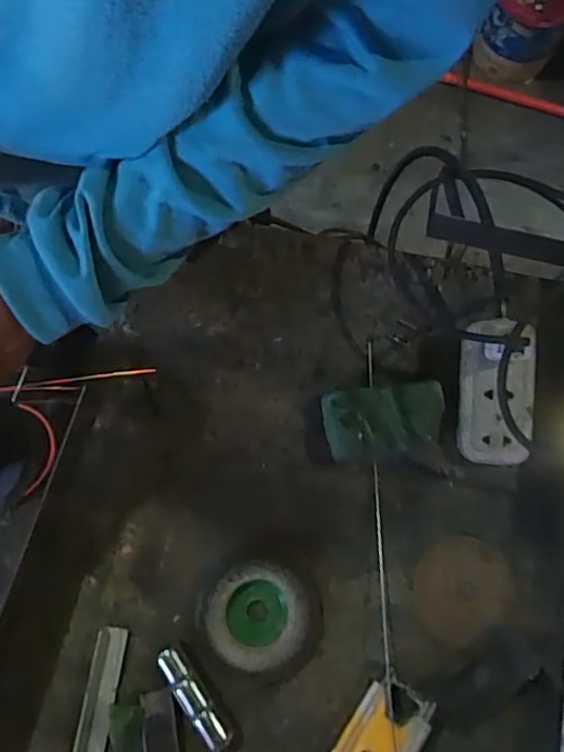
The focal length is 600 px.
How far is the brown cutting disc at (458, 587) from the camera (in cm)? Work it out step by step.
Edge pixels: (463, 535), (463, 650)
Physical size ~ 9.3 cm
Apparent size = 650 - 535 = 115 px
Depth = focal length * physical size / apparent size = 600 * 9.3 / 115 = 48.5 cm
